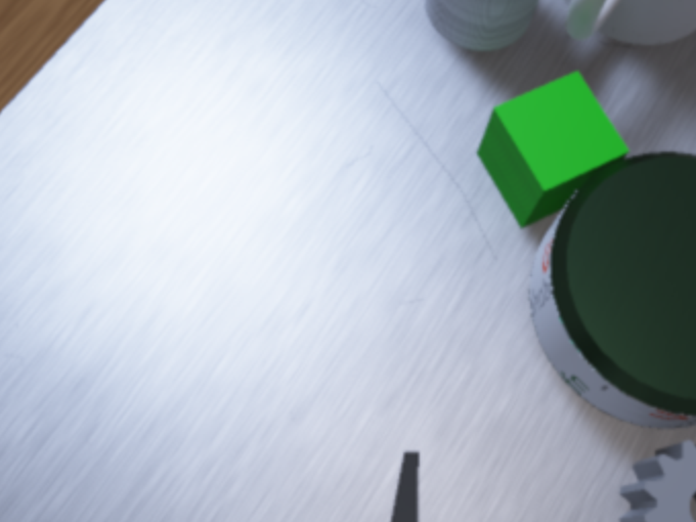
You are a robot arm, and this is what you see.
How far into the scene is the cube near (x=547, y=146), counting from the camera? About 25.5 cm
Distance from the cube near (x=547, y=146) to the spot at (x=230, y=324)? About 11.6 cm
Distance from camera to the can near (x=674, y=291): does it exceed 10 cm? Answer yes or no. Yes
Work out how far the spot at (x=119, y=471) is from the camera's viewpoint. About 25.1 cm
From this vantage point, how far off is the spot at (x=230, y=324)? About 26.7 cm
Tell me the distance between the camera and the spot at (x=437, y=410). About 25.9 cm
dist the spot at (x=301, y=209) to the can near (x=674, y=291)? About 12.4 cm
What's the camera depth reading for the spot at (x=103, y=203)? About 28.0 cm
